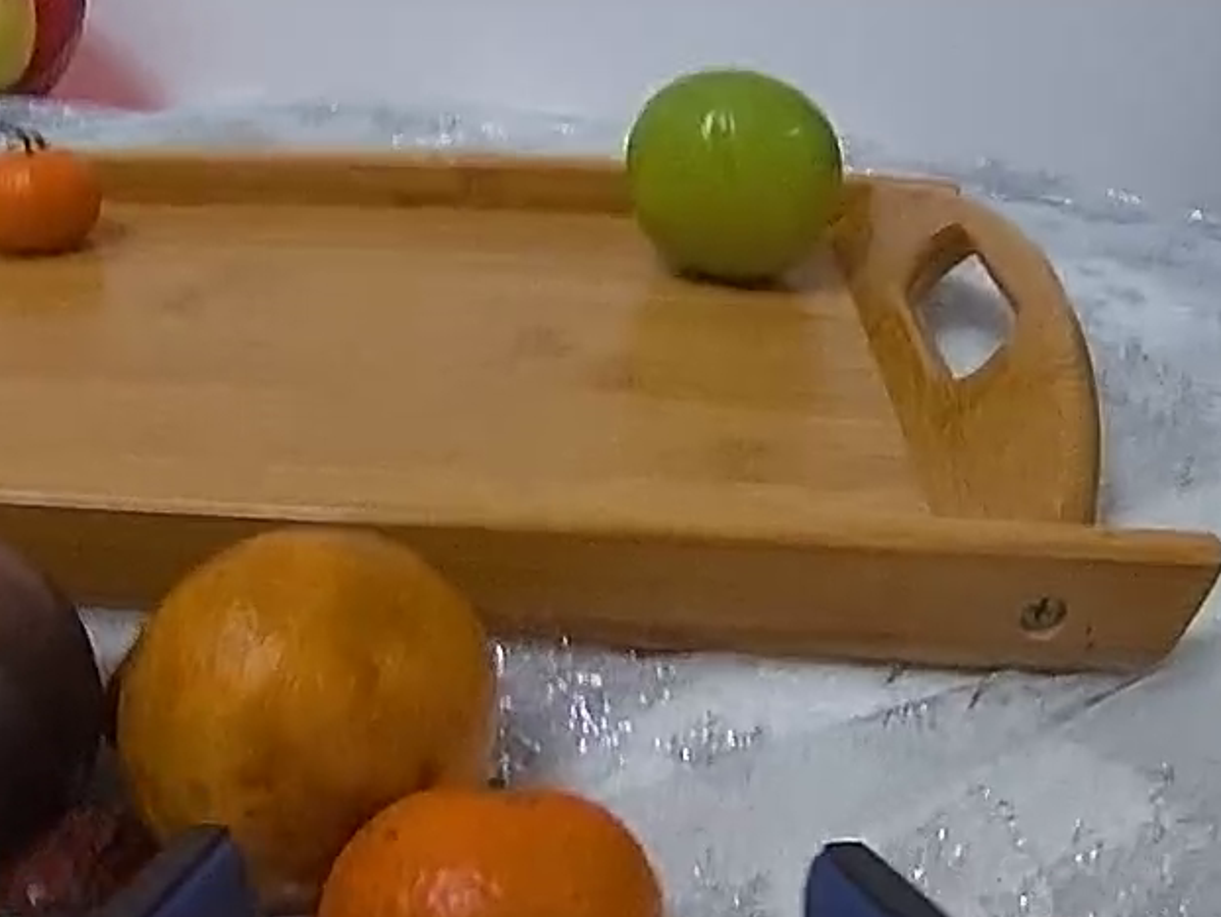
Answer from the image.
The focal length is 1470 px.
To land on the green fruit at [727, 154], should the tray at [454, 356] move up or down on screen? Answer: up
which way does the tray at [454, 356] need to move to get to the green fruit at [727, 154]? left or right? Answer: right
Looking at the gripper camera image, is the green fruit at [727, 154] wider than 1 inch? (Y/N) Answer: Y
